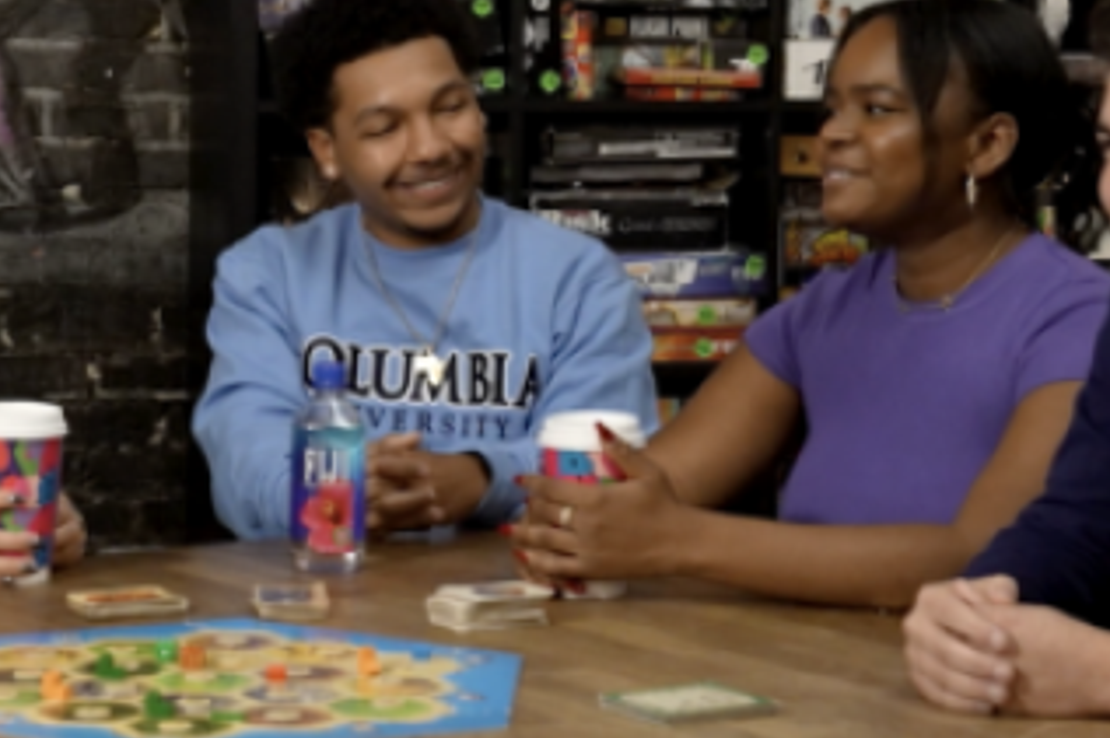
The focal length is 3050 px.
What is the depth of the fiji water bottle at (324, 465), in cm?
318.9
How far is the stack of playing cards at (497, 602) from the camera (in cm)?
292.6
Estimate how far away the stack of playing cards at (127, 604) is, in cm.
296.3
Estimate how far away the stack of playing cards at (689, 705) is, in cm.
252.9
